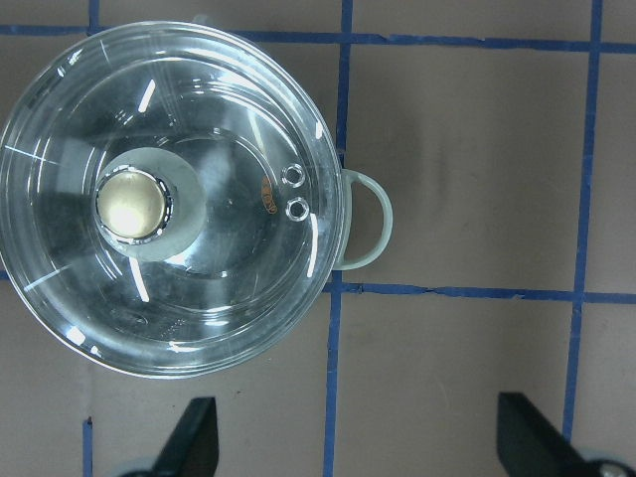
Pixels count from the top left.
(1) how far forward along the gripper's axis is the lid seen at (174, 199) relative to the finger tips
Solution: Around 0.11 m
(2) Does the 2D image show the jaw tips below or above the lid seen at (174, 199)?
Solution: Below
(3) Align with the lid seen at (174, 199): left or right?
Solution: Left
